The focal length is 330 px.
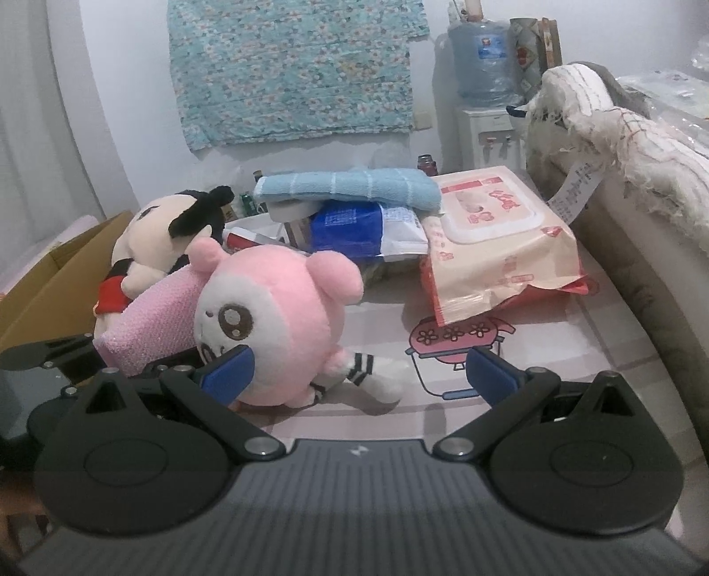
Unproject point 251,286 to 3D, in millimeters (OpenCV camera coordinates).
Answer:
(-62, 5, 185)

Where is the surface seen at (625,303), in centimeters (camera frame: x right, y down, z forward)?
(23.2, 2.2, 22.3)

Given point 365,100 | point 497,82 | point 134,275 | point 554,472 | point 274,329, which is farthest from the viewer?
point 365,100

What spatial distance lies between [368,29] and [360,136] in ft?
1.922

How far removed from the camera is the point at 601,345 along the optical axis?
203 mm

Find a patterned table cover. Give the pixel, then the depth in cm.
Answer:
[591,340], 21.0 cm

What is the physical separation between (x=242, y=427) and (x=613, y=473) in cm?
7.6

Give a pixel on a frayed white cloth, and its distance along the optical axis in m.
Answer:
(621, 129), 0.190 m

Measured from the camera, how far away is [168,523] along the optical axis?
3.5 cm

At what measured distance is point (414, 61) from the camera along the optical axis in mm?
1331

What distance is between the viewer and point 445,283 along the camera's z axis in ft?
0.792

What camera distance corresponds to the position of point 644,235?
18.0cm

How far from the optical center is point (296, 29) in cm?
132.5

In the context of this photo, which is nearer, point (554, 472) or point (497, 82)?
point (554, 472)

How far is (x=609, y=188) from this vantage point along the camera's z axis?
0.742 feet

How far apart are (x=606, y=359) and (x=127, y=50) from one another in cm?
212.2

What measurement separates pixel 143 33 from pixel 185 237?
187.9 centimetres

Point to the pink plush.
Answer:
(275, 319)

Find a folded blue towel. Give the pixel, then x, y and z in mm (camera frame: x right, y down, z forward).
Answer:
[350, 186], at (-7, -80, 286)

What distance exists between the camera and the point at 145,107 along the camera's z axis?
1.369m
